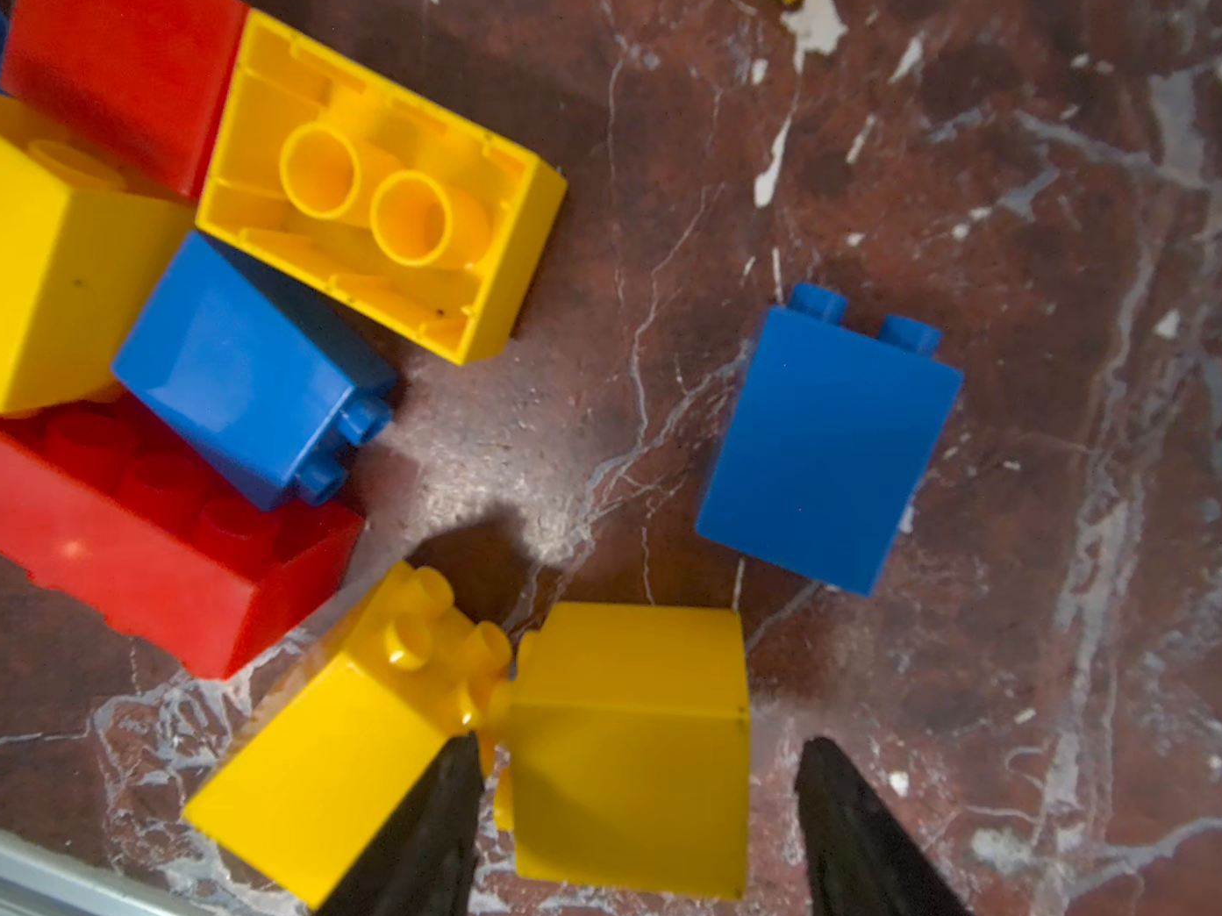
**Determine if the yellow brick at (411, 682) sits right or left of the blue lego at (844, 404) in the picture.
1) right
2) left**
2

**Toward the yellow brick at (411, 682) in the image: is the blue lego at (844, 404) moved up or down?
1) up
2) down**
2

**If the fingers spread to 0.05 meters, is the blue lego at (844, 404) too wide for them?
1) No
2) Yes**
1

